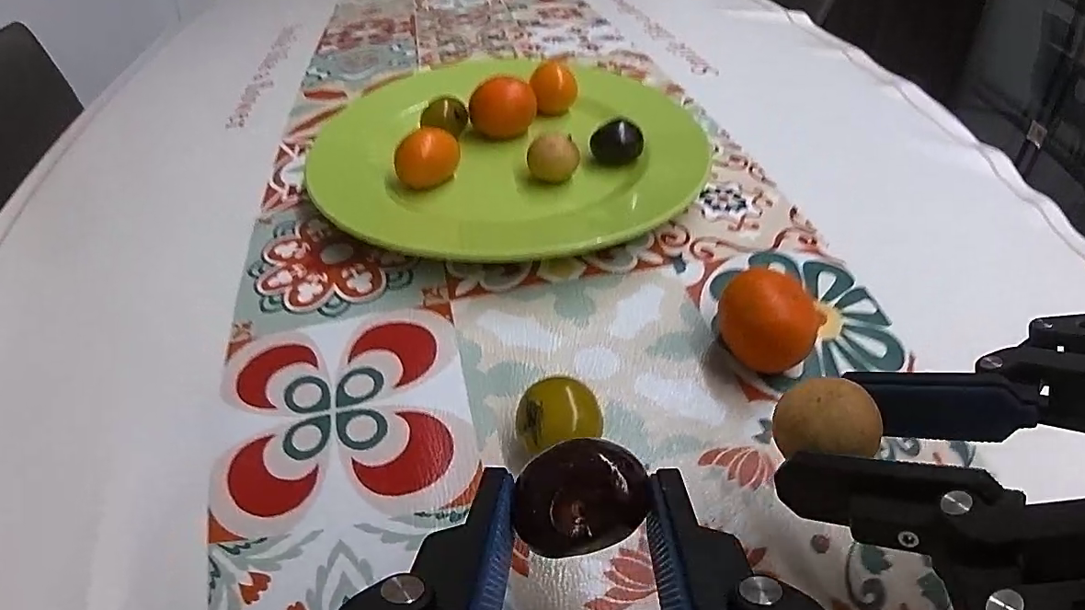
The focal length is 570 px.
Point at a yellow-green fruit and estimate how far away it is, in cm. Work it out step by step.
Position in the image: (557, 413)
Edges: (513, 422), (597, 400)
Apparent size = √((597 − 513)² + (422 − 400)²) = 87 px
Actual size ≈ 2.7 cm
Distance = focal length × actual size ÷ apparent size = 570 × 2.7 ÷ 87 = 17.7 cm
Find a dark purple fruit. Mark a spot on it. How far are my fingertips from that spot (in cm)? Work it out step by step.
Where the fingertips would meet: at (579, 488), depth ≈ 13.1 cm
Dark purple fruit: at (580, 496), depth ≈ 11.0 cm
Forward = object depth − fingertip depth = 11.0 − 13.1 = -2.1 cm
Right of the fingertips ≈ 0.0 cm
Down from the fingertips ≈ -0.4 cm
Distance = √(forward² + right² + down²) = √((-2.1)² + 0.0² + (-0.4)²) = 2.1 cm
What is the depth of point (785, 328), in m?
0.191
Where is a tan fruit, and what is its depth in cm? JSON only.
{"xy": [827, 418], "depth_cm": 12.9}
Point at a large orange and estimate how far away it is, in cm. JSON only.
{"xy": [769, 319], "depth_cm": 19.1}
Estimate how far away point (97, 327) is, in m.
0.207
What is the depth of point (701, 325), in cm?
22.7
